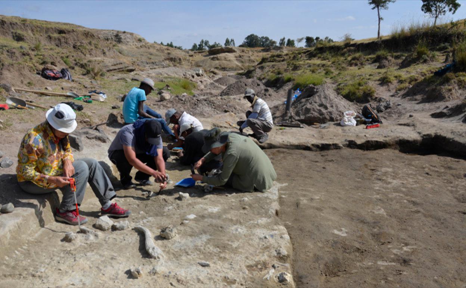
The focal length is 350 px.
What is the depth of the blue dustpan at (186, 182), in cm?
496.5
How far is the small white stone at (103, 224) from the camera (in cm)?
355.7
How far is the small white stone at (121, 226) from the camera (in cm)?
357.4
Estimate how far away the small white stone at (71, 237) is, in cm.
325.4
